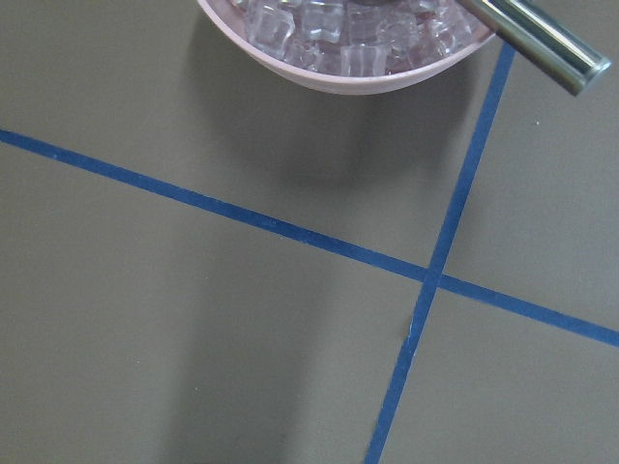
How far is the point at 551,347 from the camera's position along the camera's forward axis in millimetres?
304

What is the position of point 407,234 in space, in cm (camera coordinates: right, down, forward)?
(6.8, 0.3, 31.3)

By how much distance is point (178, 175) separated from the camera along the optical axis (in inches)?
12.81

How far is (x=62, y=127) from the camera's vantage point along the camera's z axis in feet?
1.091

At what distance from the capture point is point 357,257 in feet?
1.033

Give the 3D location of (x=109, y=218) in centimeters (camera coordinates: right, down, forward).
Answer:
(-14.7, -0.8, 32.8)

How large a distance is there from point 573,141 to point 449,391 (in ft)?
0.633

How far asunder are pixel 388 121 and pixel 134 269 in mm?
211

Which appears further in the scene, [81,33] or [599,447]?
[81,33]

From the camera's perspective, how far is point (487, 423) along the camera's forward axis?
30.6cm

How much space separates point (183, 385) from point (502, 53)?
1.069 feet

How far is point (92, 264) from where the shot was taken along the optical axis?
1.074ft

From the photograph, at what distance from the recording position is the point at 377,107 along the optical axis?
31.8 cm

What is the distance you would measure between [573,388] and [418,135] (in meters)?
0.202

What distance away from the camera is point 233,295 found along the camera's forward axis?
32.0 centimetres

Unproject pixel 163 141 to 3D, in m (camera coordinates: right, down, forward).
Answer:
(-0.107, -0.065, 0.327)

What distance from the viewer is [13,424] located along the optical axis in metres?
0.327

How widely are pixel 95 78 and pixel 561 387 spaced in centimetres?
39.8

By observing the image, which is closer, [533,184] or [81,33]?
[533,184]

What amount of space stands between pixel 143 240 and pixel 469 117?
0.248 metres
